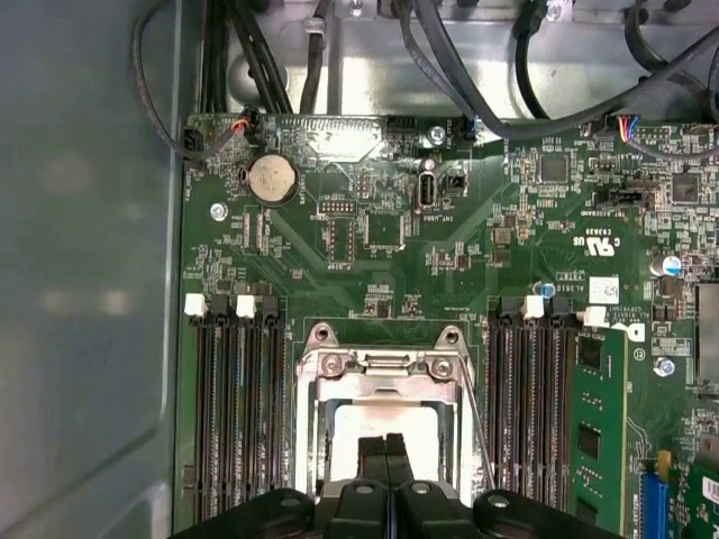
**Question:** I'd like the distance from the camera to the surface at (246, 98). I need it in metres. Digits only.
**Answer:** 0.211

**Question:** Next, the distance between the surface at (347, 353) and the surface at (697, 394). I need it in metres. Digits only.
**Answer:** 0.152

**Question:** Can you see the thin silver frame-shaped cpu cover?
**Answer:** yes

